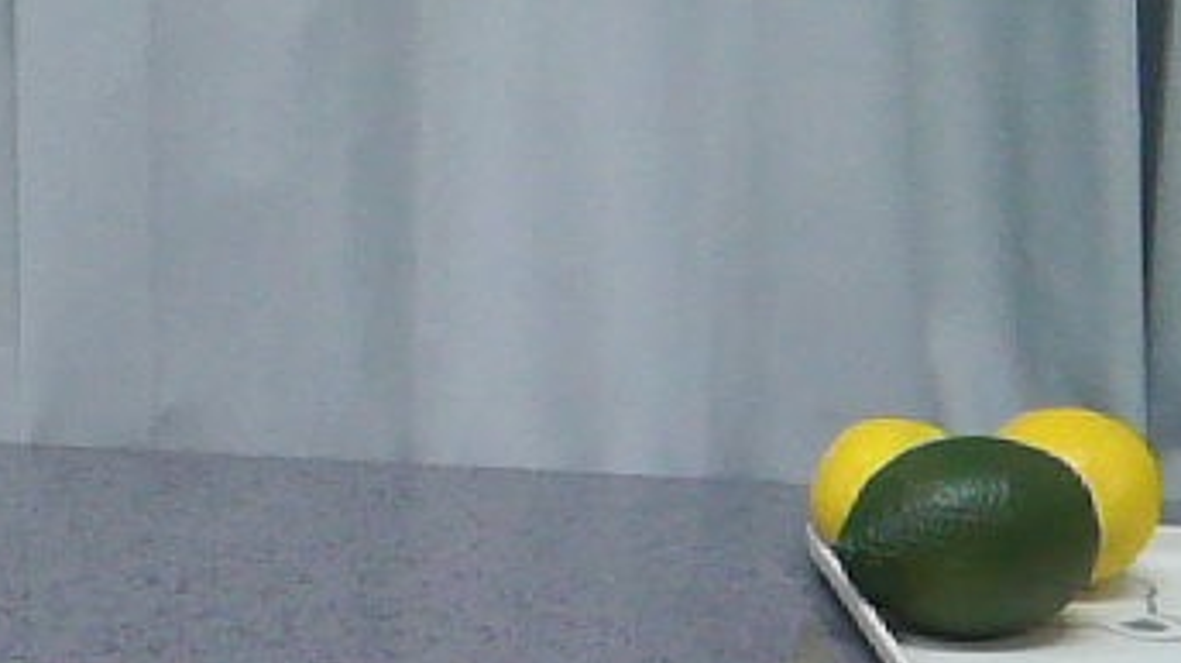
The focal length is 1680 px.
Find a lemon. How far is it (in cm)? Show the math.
Pixel: (1117, 462)
Edge pixels: (1058, 411), (1142, 545)
Size in the image = sqrt((1142 - 1058)^2 + (545 - 411)^2) = 158 px
Actual size: about 5.8 cm
Depth = focal length * actual size / size in the image = 1680 * 5.8 / 158 = 61.7 cm
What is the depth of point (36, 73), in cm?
73.6
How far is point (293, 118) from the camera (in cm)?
74.3
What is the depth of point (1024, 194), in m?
0.748
